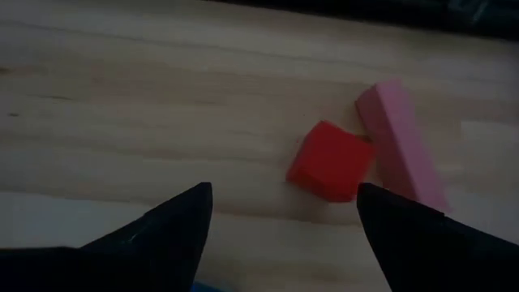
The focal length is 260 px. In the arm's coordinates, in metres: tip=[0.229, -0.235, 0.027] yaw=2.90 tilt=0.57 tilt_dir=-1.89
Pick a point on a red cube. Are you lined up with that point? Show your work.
Red cube: pixel (332, 161)
Spot straight below the gripper: (276, 195)
Error right in the image ≈ 0.024 m
Error up in the image ≈ 0.016 m
Image right, in the arm's axes = (cos(yaw), sin(yaw)) = (cos(2.90), sin(2.90)) = (-0.971, 0.239)
Image up, in the arm's axes = (-sin(yaw), cos(yaw)) = (-0.239, -0.971)
Move = error right × image right + error up × image up = 0.024 × (-0.971, 0.239) + 0.016 × (-0.239, -0.971) = (-0.027, -0.010) m
Target = tip + move = (0.229, -0.235) + (-0.027, -0.010) = (0.202, -0.245) m
Length of the move = √((-0.027)² + (-0.010)²) = 0.029 m
Lined up (within 0.02 m)? 0.029 ≥ 0.02, so no
